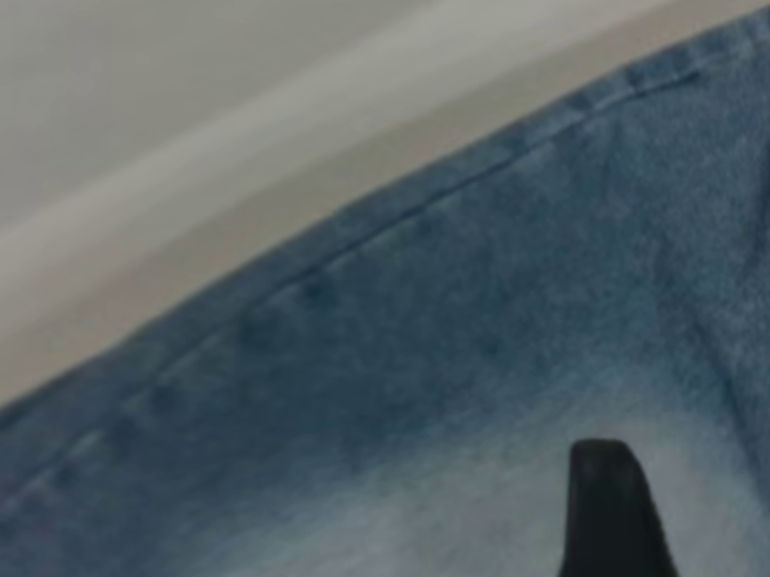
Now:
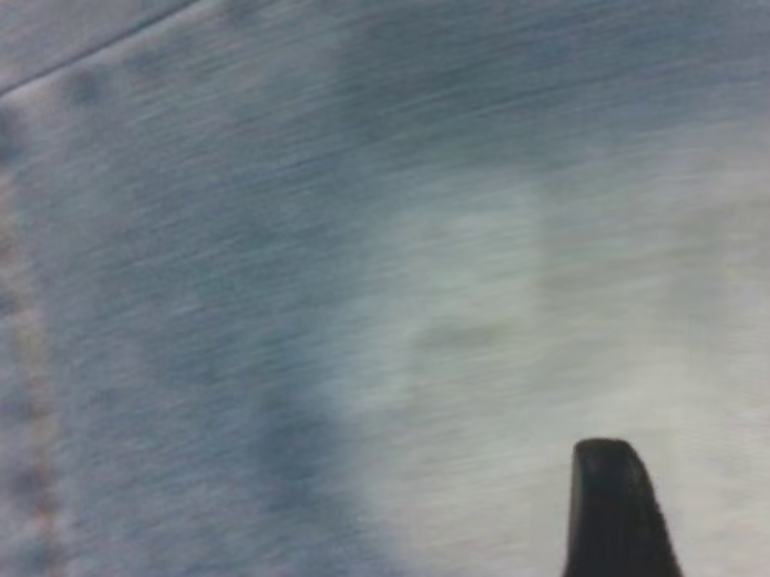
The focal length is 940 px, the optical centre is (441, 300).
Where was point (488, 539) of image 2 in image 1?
out of view
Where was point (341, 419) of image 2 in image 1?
out of view
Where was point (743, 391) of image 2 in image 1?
out of view
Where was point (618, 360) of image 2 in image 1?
out of view
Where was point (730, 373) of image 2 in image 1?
out of view
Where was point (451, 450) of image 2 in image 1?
out of view
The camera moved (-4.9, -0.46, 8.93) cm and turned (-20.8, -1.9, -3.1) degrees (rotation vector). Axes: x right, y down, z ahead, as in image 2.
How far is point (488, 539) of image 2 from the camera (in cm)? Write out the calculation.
In image 1: out of view, so can't triangulate
Estimated depth: about 20.8 cm
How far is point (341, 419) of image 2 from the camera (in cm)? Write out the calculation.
In image 1: out of view, so can't triangulate
Estimated depth: about 20.7 cm
